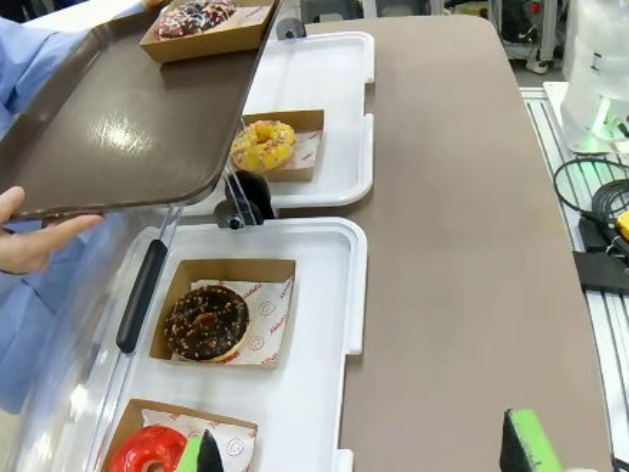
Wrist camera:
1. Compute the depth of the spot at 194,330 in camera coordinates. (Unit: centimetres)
53.1
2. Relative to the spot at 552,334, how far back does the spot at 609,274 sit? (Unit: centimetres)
18.4
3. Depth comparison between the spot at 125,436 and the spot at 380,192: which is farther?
spot at 380,192
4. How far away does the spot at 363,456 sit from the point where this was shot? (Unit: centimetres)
44.5
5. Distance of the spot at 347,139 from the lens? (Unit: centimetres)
74.3
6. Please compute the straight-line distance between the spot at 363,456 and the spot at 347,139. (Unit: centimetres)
45.3
